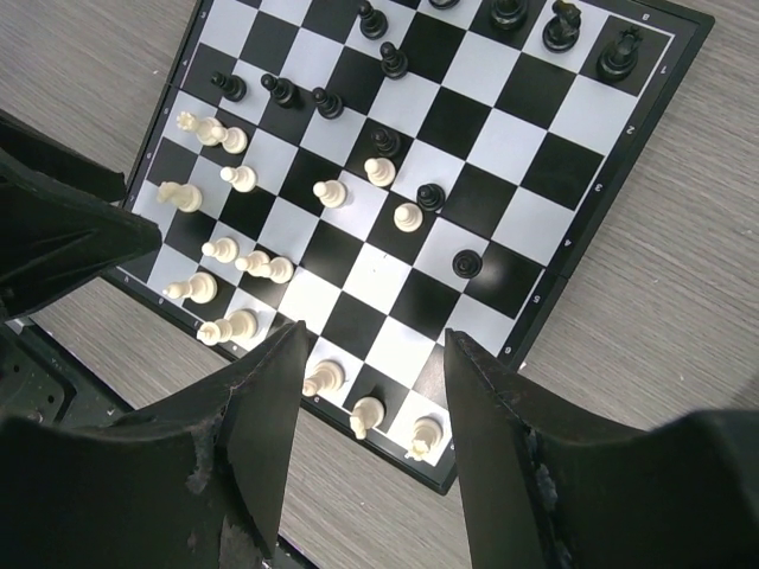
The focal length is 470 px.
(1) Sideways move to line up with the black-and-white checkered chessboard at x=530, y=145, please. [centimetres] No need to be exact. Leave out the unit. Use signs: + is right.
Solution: +8
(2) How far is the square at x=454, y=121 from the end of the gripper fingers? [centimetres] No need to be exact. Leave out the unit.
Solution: 15
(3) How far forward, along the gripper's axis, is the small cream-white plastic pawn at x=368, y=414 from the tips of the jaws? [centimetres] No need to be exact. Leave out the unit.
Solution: 3
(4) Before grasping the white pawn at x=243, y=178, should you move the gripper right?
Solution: No.
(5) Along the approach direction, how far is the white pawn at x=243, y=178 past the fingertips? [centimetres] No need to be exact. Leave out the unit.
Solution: 14
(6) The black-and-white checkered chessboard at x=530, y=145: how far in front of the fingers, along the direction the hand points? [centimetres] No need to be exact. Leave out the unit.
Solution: 13
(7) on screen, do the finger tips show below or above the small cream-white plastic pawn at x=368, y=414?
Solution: Above.
